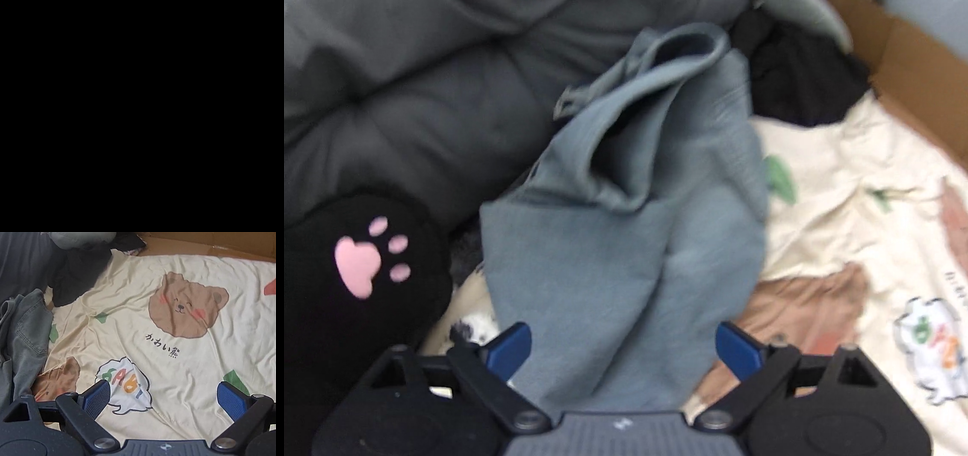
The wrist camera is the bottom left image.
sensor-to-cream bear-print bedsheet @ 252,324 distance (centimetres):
40.8
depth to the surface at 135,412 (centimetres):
40.6
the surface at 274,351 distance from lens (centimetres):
35.7
